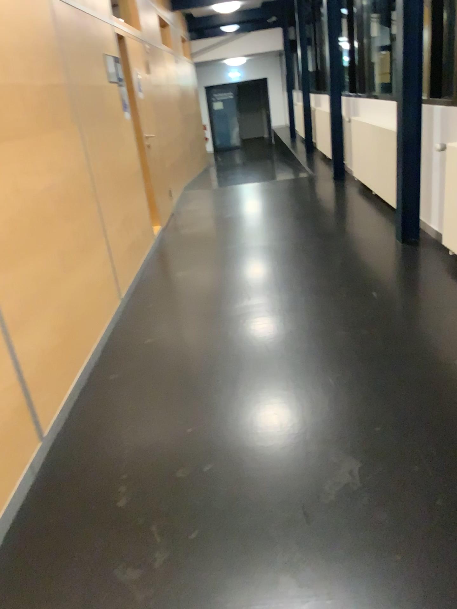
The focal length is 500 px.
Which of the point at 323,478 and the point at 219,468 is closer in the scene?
the point at 323,478

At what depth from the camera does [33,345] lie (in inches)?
91.0

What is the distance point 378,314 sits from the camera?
3143 mm

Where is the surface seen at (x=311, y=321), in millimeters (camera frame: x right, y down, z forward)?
(533, 147, 3189)

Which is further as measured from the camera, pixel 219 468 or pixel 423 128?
pixel 423 128

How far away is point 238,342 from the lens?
305 centimetres

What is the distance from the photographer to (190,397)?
2.56m

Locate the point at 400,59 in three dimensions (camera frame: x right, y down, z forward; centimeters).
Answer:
(143, -198, 420)

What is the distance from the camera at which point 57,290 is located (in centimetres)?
264

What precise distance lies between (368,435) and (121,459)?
3.47ft

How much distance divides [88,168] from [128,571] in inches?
101

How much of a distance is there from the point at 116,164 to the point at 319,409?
276cm

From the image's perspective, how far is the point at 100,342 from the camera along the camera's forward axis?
3244 millimetres

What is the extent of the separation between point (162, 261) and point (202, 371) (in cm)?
212

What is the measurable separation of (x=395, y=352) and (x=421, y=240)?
6.16 ft

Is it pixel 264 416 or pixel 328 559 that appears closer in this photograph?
pixel 328 559

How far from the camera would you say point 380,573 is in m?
1.53

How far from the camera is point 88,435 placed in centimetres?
236

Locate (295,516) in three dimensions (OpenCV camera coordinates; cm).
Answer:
(24, 77, 177)

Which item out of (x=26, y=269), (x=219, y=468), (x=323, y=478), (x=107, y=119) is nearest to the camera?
(x=323, y=478)

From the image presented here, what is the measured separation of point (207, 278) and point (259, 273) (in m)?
0.44

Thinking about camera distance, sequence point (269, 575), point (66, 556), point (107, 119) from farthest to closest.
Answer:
1. point (107, 119)
2. point (66, 556)
3. point (269, 575)

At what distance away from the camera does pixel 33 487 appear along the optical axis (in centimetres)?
208
